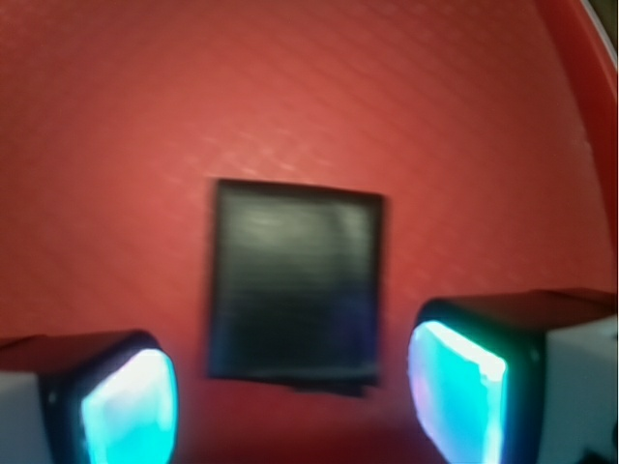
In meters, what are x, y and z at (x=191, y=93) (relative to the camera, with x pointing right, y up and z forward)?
(-0.034, 0.047, 0.103)

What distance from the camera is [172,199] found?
9.7 cm

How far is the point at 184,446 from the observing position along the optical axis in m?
0.088

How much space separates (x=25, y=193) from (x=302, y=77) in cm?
9.7

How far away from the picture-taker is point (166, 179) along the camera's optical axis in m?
0.098

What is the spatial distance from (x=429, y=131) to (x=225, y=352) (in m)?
0.097

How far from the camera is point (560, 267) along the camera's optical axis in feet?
0.342

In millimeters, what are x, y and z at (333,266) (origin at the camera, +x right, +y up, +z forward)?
(12, -9, 96)

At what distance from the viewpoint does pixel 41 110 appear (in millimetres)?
98

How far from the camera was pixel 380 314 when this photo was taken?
0.097 metres

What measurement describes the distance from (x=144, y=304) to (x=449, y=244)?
0.097 metres

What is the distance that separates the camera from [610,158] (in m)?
0.103

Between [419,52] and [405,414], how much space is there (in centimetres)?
12.3

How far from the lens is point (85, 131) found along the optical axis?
98 mm

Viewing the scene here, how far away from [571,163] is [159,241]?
5.82 inches

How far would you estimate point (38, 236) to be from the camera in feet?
0.304

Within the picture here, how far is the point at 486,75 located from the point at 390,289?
88mm

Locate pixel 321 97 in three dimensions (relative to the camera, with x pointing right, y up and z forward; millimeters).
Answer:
(9, 47, 107)
